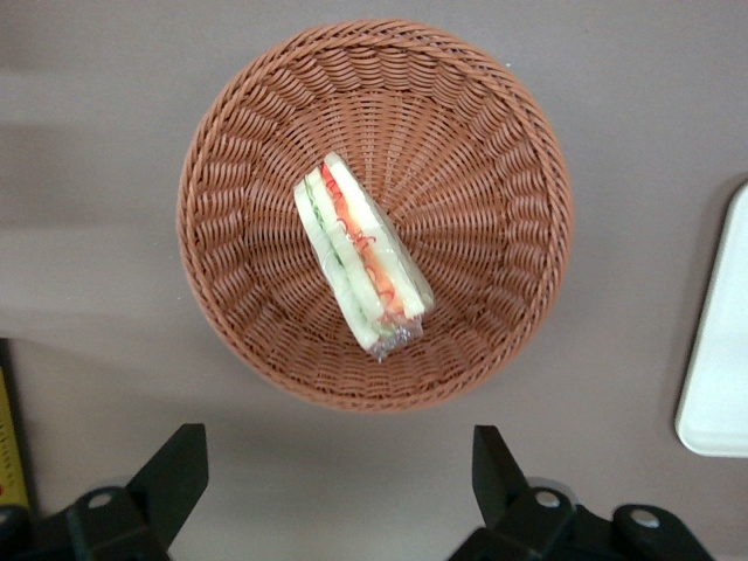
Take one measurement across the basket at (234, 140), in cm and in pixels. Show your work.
True size ≈ 28.7 cm
Opposite edges: (178, 215), (570, 215)
Size in the image = 570 - 178 = 392 px
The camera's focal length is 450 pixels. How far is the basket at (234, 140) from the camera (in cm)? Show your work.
Depth = focal length · true size / size in the image = 450 · 28.7 / 392 = 32.9 cm
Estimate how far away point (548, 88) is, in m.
0.352
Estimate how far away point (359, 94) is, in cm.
34.8
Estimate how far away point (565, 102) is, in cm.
35.5
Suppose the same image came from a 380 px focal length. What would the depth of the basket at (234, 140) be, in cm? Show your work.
Depth = focal length · true size / size in the image = 380 · 28.7 / 392 = 27.8 cm
